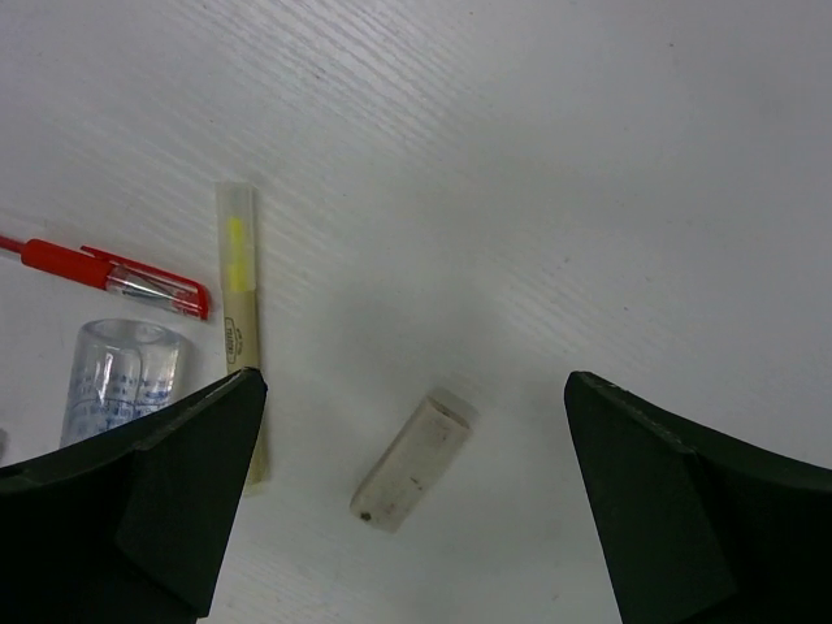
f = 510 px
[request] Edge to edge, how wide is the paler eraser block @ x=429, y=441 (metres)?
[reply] About 0.022 m, judging by the image.
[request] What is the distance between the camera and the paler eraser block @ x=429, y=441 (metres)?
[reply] Estimated at 0.194 m.
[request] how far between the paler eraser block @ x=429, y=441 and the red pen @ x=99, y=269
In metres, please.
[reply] I get 0.134 m.
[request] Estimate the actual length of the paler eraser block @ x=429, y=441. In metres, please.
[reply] close to 0.055 m
